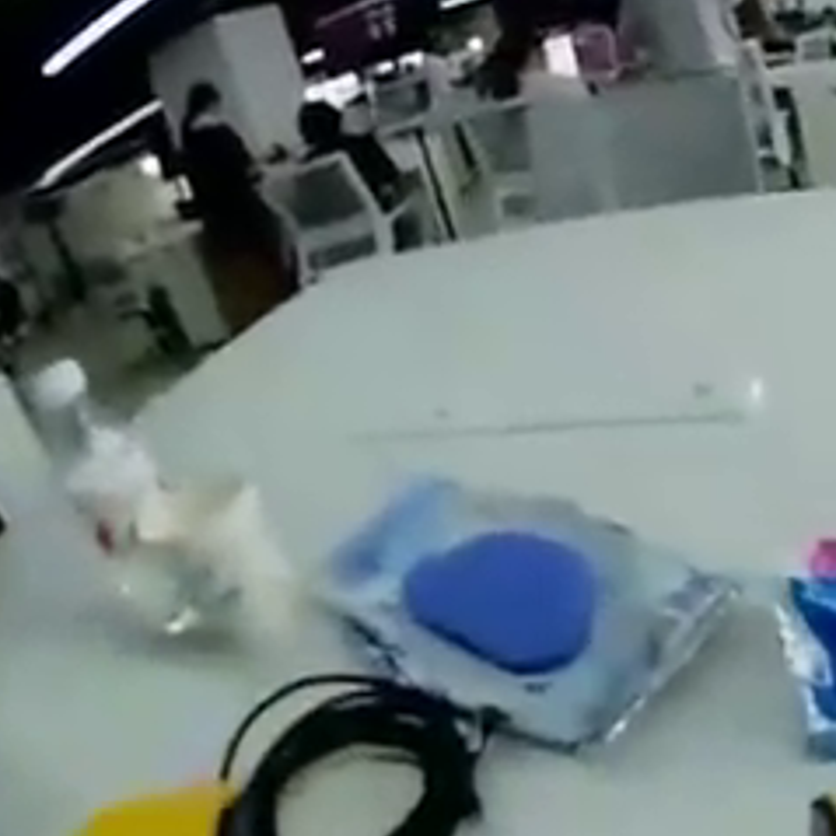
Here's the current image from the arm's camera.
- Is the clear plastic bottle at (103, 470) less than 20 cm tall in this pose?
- Yes.
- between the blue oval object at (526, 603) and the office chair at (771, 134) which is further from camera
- The office chair.
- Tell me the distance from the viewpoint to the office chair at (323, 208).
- 275 cm.
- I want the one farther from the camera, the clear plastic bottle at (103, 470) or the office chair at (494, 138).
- The office chair.
